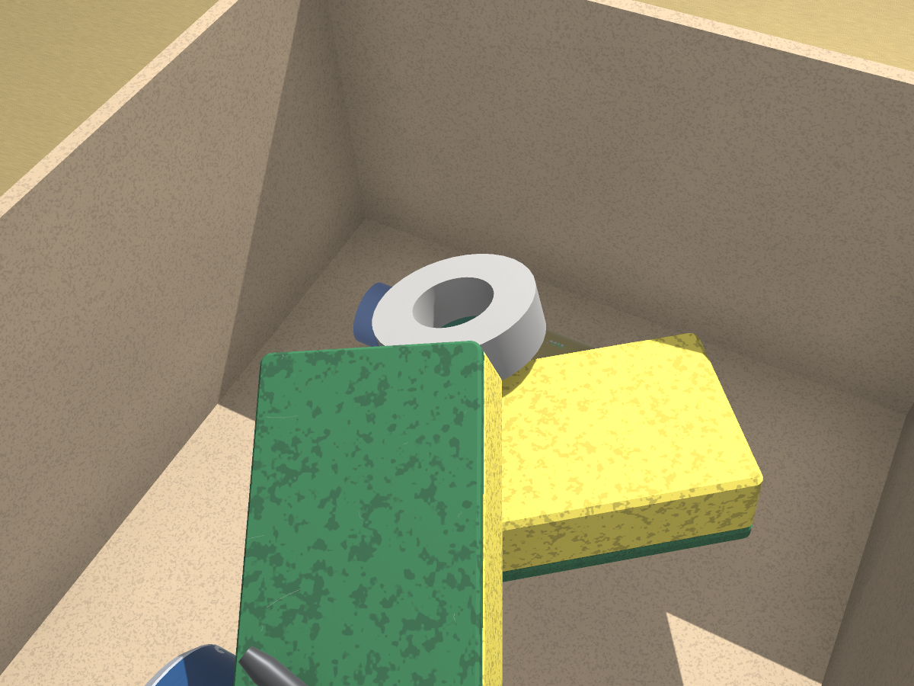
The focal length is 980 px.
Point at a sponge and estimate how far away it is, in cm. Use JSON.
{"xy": [620, 458], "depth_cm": 33.7}
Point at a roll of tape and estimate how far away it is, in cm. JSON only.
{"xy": [466, 296], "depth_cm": 38.8}
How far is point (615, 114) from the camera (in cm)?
39.4
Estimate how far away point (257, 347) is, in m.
0.48
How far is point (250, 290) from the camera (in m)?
0.45
